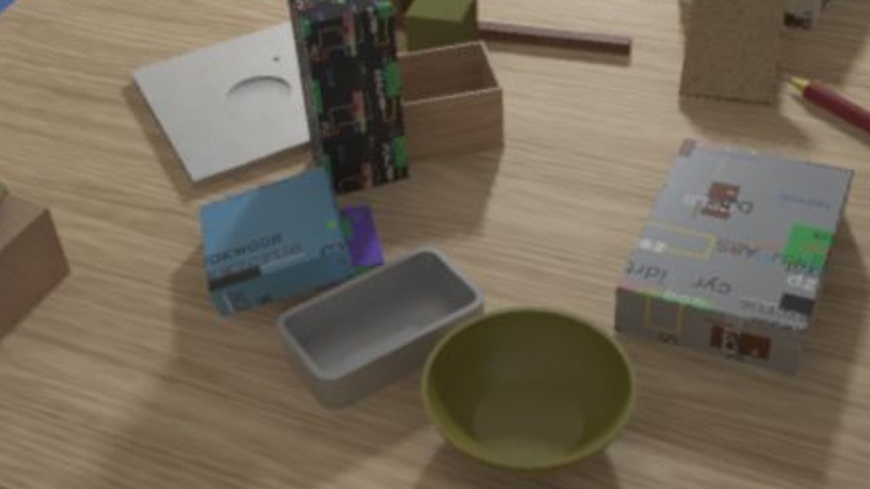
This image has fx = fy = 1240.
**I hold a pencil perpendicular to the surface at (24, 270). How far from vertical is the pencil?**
90 deg

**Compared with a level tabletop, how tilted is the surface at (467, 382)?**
44 deg

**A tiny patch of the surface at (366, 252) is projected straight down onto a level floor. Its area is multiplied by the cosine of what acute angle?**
1 deg

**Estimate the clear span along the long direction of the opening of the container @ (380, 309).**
102 mm

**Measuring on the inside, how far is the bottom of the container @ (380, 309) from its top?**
21 mm

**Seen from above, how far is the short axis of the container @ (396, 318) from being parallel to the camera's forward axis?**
33 deg

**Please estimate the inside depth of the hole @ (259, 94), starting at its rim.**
4 mm

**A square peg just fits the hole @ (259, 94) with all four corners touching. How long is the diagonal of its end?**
48 mm

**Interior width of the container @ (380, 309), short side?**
54 mm

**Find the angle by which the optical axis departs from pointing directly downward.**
48 deg

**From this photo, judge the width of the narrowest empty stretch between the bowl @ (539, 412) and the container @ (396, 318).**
16 mm

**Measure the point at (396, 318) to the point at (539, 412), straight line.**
110 mm

